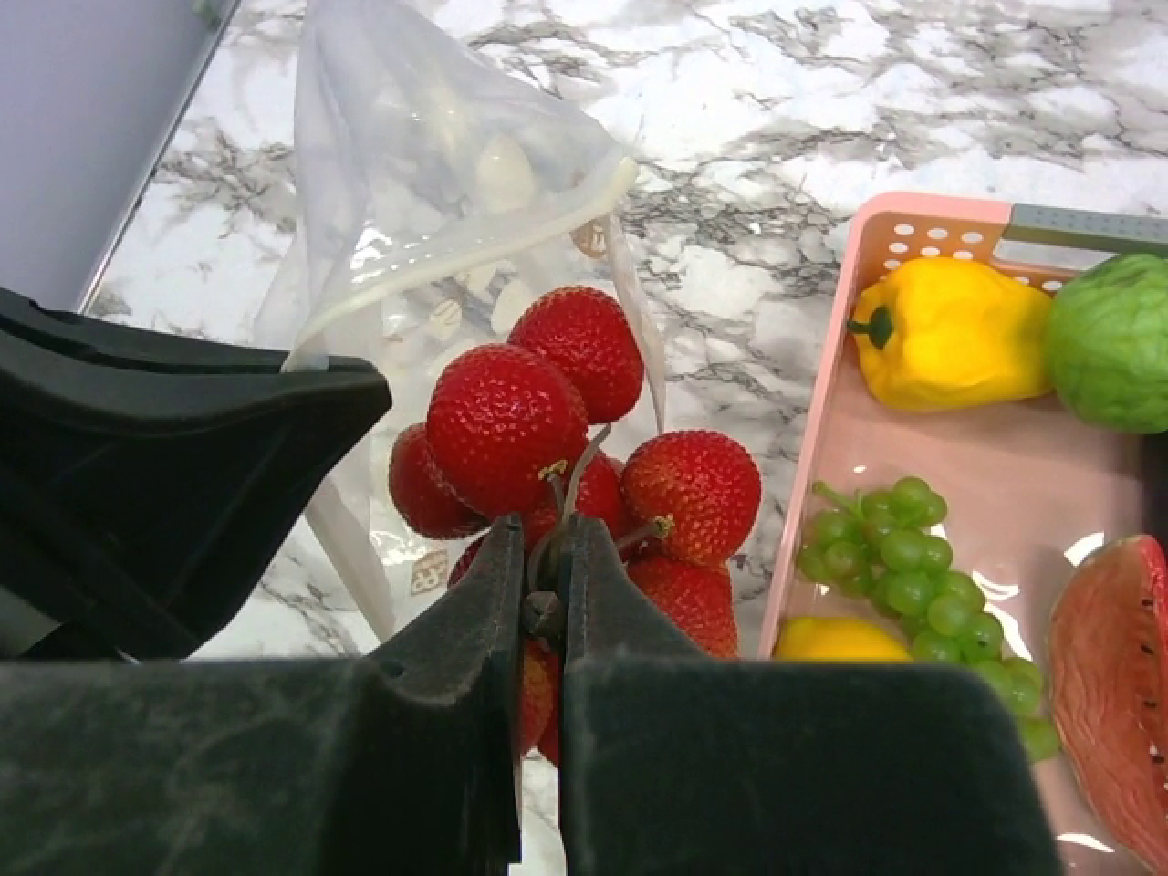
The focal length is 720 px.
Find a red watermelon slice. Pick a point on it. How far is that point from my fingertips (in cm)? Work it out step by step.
Where the fingertips would meet: at (561, 537), depth ≈ 14.9 cm
Red watermelon slice: at (1108, 621), depth ≈ 29.9 cm
Ahead = object depth - fingertip depth = 29.9 - 14.9 = 15.0 cm
Right of the fingertips ≈ 22.5 cm
Down from the fingertips ≈ 5.6 cm
Distance = sqrt(ahead^2 + right^2 + down^2) = sqrt(15.0^2 + 22.5^2 + 5.6^2) = 27.6 cm
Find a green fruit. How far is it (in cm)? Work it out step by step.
Pixel: (1105, 347)
Edge pixels: (1105, 260), (1105, 426)
Span in the image = 426 - 260 = 166 px
Real span ≈ 6.9 cm
Distance = focal length * real span / span in the image = 720 * 6.9 / 166 = 29.9 cm
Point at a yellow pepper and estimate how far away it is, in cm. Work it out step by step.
Pixel: (946, 329)
Edge pixels: (947, 257), (950, 407)
Span in the image = sqrt((950 - 947)^2 + (407 - 257)^2) = 150 px
Real span ≈ 6.9 cm
Distance = focal length * real span / span in the image = 720 * 6.9 / 150 = 33.1 cm
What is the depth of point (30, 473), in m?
0.115
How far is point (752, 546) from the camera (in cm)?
38.5
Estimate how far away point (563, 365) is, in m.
0.176
